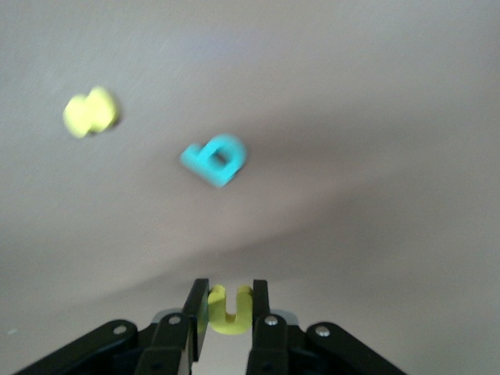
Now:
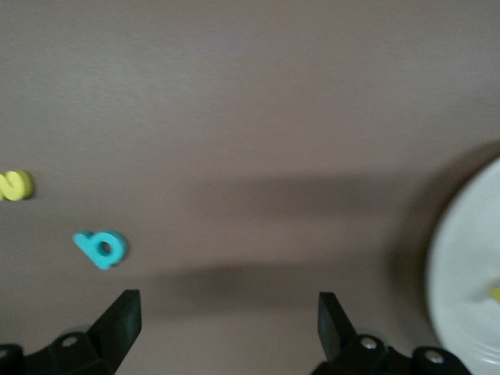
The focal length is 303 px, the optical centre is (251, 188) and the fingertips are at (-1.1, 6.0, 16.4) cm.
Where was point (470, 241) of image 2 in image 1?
out of view
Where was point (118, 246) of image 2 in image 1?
[237, 147]
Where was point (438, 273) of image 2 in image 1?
out of view
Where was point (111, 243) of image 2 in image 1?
[228, 147]
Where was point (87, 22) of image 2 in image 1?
out of view
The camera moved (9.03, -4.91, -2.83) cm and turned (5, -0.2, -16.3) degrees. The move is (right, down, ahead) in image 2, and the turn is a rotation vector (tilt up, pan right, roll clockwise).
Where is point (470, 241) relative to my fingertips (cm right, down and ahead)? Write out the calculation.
Same point in image 1: out of view, so can't triangulate
Depth ~ 21.9 cm
Right of the camera ~ 16.0 cm
Down from the camera ~ 3.8 cm
From the fingertips = (right, down, depth) - fingertips = (16.0, 3.8, 21.9) - (-1.1, 6.0, 16.4) = (17.1, -2.2, 5.5) cm
Would the fingertips close on that exact spot? no
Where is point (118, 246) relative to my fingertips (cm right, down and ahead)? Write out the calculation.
Same point in image 1: (237, 147)
Lens distortion: small
Without the rotation = (237, 147) rotated by (-5, 0.2, 16.3) degrees = (246, 171)
Disparity in x = 246 - 118 = 128 px
Pixels from centre = 246 - 251 = -5 px
Depth = (focal length * move right - pixels from centre * move ahead) / disparity = (303 * 9.03 - (-5) * (-2.83)) / 128 = (2736.09 - 14.15) / 128 = 2721.94 / 128 = 21.3 cm
Right of the camera ~ -9.5 cm
Down from the camera ~ 4.1 cm
From the fingertips = (right, down, depth) - fingertips = (-9.5, 4.1, 21.3) - (-1.1, 6.0, 16.4) = (-8.4, -1.9, 4.9) cm
Would the fingertips close on that exact spot? no
